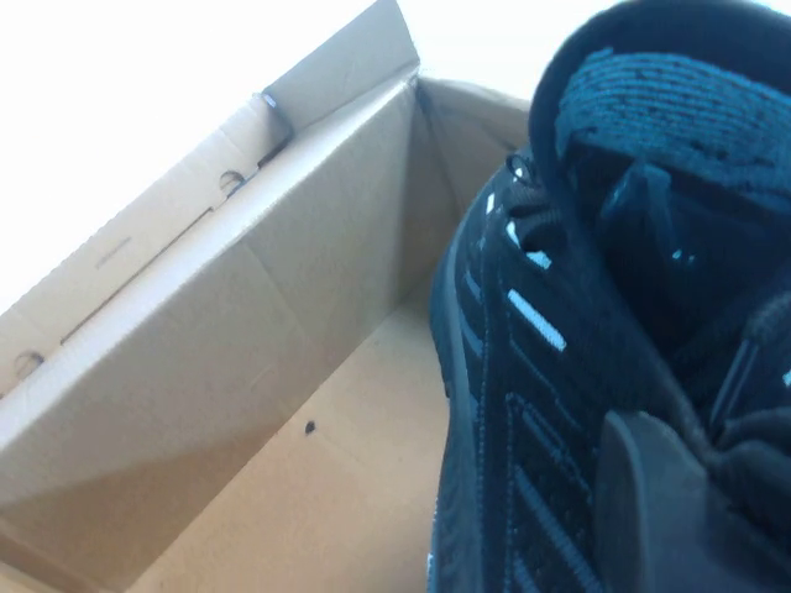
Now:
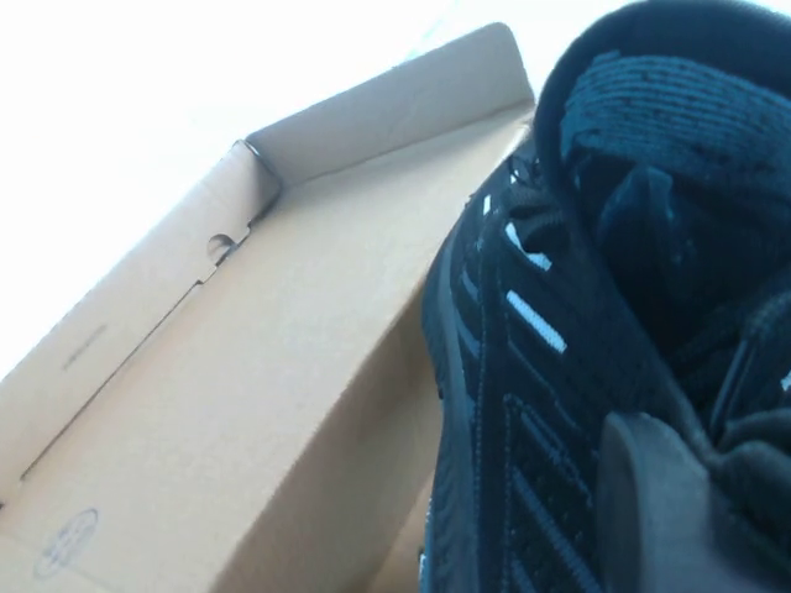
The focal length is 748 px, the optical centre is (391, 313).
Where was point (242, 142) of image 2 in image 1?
[258, 94]
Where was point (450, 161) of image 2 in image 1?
[356, 113]
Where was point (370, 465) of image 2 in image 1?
[238, 349]
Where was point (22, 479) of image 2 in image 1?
[62, 344]
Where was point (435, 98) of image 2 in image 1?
[363, 57]
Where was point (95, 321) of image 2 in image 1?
[123, 234]
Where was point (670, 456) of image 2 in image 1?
on the gripper
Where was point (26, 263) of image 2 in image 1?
[73, 186]
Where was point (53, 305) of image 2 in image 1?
[97, 220]
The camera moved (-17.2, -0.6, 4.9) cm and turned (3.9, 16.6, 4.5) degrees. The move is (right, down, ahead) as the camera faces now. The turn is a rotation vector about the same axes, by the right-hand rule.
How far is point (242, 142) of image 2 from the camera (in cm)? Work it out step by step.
Same point in image 1: (258, 94)
Lens distortion: small
With the camera's turn undone = (258, 94) rotated by (-3.9, -16.6, -4.5) degrees = (3, 150)
Shift in x = 3 - 242 = -239 px
Pixels from centre = 3 - 391 = -388 px
Depth = (focal length * move right - pixels from centre * move ahead) / shift = (748 * (-17.2) - (-388) * 4.9) / (-239) = (-12865.6 - (-1901.2)) / (-239) = -10964.4 / (-239) = 45.9 cm
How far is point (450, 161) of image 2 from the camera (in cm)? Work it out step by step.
Same point in image 1: (356, 113)
Lens distortion: small
With the camera's turn undone = (356, 113) rotated by (-3.9, -16.6, -4.5) degrees = (117, 169)
Shift in x = 117 - 450 = -333 px
Pixels from centre = 117 - 391 = -274 px
Depth = (focal length * move right - pixels from centre * move ahead) / shift = (748 * (-17.2) - (-274) * 4.9) / (-333) = (-12865.6 - (-1342.6)) / (-333) = -11523 / (-333) = 34.6 cm
